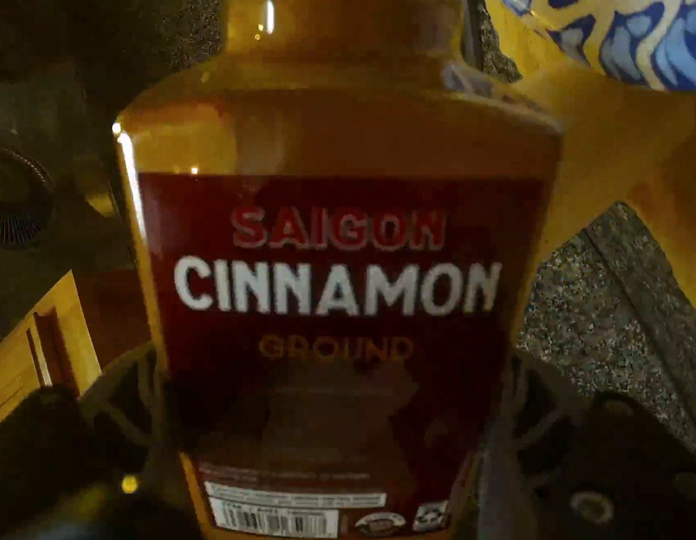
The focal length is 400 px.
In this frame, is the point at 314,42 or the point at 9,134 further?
the point at 9,134

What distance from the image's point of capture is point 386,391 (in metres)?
0.080

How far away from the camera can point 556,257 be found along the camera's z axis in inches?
18.46

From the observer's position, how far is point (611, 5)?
0.095 m

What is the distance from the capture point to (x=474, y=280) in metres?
0.071

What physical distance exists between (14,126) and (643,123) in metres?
0.897

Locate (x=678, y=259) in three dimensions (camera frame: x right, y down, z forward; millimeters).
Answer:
(211, -3, 231)

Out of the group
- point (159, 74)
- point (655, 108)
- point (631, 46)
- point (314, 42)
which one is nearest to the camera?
point (314, 42)

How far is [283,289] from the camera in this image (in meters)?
0.069

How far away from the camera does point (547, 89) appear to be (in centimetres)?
14.6

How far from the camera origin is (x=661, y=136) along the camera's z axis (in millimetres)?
141

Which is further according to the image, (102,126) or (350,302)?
(102,126)

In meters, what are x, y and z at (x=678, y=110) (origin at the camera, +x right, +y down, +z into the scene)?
(0.132, -0.060, 0.135)

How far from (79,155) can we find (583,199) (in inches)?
33.49

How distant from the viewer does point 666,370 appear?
42.0 cm

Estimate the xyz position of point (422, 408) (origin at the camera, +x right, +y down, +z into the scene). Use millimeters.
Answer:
(15, 29, 83)

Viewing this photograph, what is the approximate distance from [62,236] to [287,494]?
70.8 centimetres

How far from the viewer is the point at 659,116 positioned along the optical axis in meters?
0.136

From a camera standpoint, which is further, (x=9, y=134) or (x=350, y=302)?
(x=9, y=134)

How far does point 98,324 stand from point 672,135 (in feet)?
1.529

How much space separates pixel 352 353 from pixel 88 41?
112.6 centimetres

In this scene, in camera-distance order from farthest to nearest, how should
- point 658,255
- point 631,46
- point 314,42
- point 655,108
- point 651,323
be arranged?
point 651,323 > point 658,255 > point 655,108 > point 631,46 > point 314,42

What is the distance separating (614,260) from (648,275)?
0.280 feet
